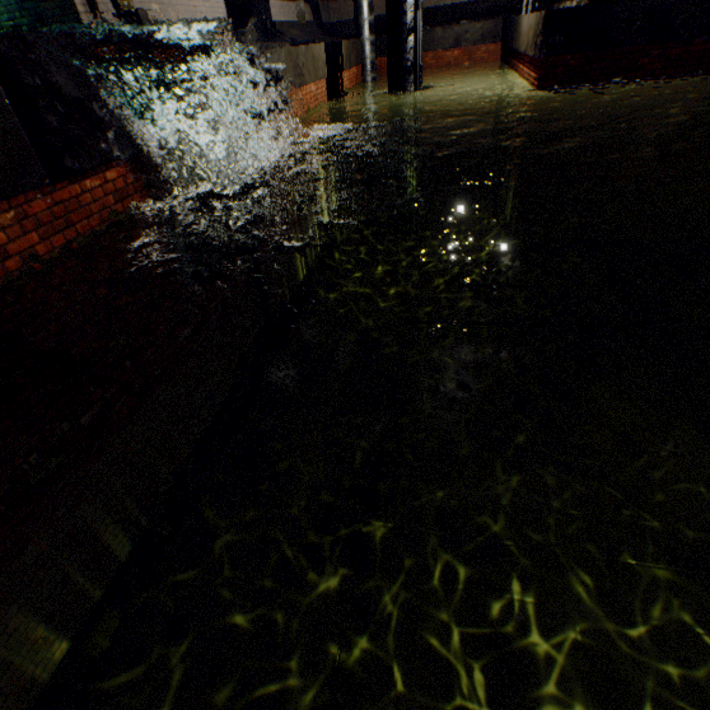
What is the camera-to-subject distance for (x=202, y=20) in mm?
8949

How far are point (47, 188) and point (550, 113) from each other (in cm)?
903

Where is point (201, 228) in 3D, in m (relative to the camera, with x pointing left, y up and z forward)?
(2.23, 1.83, 5.89)

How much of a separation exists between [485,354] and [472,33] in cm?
1413

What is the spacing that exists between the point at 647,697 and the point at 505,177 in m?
11.9

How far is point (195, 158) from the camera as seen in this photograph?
5.67 meters

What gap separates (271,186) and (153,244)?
3687 millimetres

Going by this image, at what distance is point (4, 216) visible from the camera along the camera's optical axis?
9.95 feet

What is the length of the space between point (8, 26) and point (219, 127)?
477cm

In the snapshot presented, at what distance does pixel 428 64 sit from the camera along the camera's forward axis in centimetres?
1663

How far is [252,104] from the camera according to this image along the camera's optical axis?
6.65 m

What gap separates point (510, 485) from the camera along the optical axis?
5978 millimetres

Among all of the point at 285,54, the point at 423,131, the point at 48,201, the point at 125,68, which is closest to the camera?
the point at 48,201

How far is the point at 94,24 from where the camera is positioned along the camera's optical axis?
21.1ft

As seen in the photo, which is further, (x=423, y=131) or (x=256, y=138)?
(x=423, y=131)

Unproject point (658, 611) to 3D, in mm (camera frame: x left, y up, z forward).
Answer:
(-3286, -2786, 4465)

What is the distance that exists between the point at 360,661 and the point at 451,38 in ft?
64.1

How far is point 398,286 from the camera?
10.6m

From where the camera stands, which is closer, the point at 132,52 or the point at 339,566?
the point at 339,566

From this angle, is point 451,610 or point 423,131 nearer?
point 451,610

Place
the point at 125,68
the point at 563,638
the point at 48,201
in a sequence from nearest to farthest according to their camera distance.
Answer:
the point at 48,201, the point at 563,638, the point at 125,68

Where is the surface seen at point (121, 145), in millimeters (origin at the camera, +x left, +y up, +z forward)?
(2319, 2071, 4017)

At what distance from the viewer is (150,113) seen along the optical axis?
440 cm
